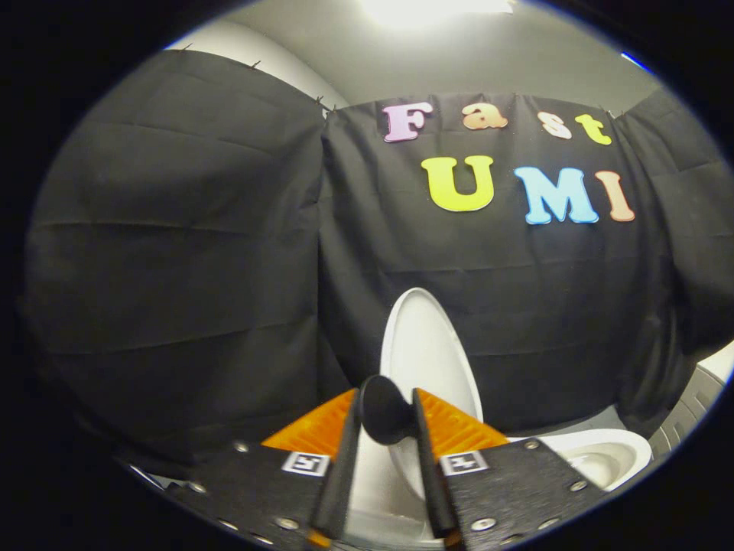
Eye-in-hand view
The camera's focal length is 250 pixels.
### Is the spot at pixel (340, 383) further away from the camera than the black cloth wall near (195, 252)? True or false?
True.

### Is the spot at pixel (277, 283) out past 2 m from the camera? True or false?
False.

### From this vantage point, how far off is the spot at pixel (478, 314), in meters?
Approximately 0.909 m.

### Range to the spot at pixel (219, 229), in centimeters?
Approximately 69.9 cm.

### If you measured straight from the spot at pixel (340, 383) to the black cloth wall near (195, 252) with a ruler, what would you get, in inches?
Approximately 33.9 in.

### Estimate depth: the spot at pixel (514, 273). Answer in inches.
Approximately 34.3 in.

